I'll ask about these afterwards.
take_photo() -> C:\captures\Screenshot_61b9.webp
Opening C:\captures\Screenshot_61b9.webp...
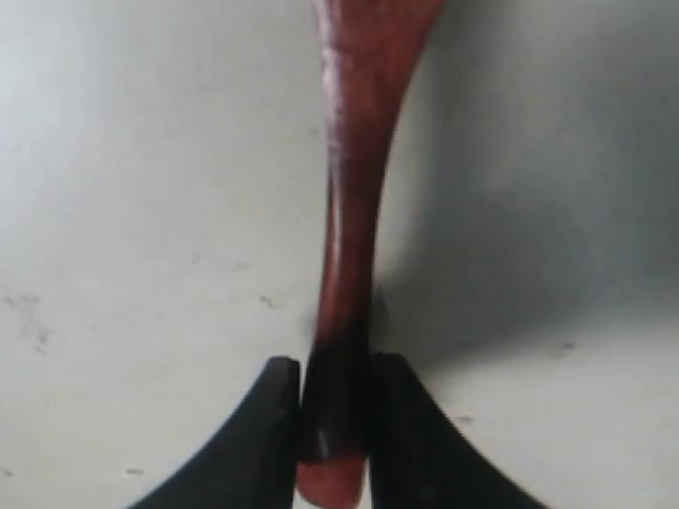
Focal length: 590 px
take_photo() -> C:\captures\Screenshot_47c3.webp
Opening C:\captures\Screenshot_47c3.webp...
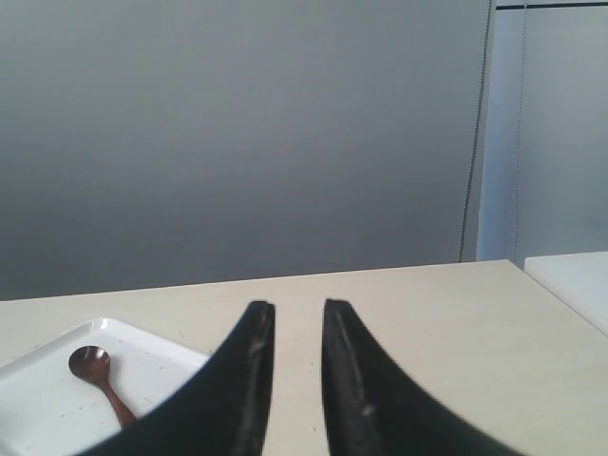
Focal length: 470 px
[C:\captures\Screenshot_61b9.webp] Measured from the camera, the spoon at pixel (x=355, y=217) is 3.7 inches away.
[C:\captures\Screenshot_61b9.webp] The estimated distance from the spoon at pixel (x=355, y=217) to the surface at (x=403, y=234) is 0.8 inches.
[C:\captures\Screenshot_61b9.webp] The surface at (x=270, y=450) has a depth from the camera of 3.2 inches.
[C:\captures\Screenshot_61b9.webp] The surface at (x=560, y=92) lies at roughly 3.7 inches from the camera.
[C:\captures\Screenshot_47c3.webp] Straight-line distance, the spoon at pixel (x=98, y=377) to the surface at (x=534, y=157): 34.7 inches.
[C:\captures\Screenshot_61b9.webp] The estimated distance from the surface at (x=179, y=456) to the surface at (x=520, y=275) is 4.0 inches.
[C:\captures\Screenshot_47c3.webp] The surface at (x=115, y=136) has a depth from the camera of 34.5 inches.
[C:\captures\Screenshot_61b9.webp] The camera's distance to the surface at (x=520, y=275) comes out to 4.6 inches.
